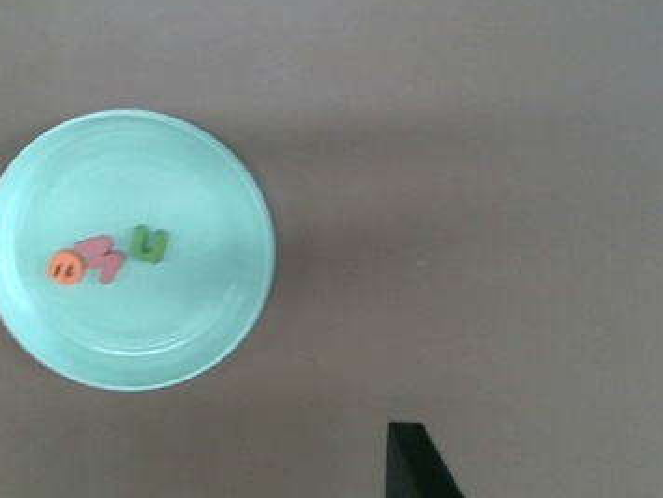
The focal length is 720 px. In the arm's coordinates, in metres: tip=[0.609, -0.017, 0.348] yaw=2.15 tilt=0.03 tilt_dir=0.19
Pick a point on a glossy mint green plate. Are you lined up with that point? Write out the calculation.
Glossy mint green plate: at (125, 252)
Going straight down, the gripper lands at: (214, 185)
Gap right in the image ≈ -0.064 m
Gap up in the image ≈ -0.048 m
Image right, in the arm's axes = (cos(yaw), sin(yaw)) = (cos(2.15), sin(2.15)) = (-0.547, 0.837)
Image up, in the arm's axes = (-sin(yaw), cos(yaw)) = (-0.837, -0.547)
Move = gap right * image right + gap up * image up = -0.064 * (-0.547, 0.837) + (-0.048) * (-0.837, -0.547) = (0.075, -0.027) m
New position = tip + move = (0.609, -0.017) + (0.075, -0.027) = (0.684, -0.044) m
Distance to move = sqrt(0.075^2 + (-0.027)^2) = 0.080 m
Lined up (within 0.02 m)? 0.080 >= 0.02, so no
